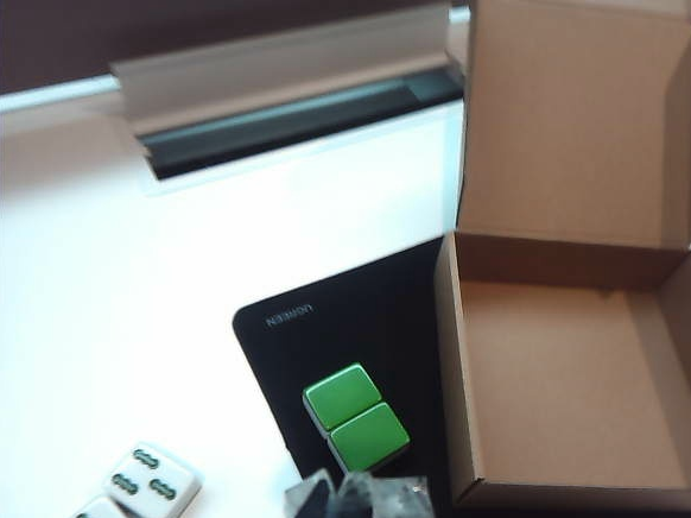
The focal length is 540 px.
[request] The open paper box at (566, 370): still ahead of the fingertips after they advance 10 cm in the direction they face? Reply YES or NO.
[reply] YES
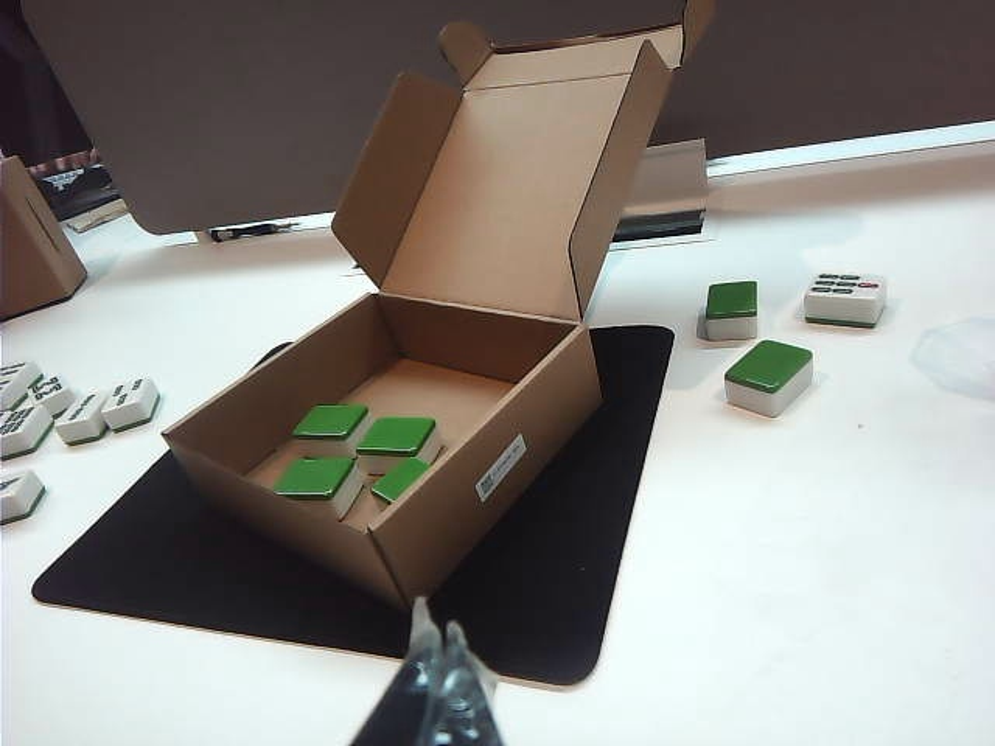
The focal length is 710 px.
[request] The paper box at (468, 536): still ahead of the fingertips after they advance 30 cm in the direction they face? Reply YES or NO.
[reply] NO
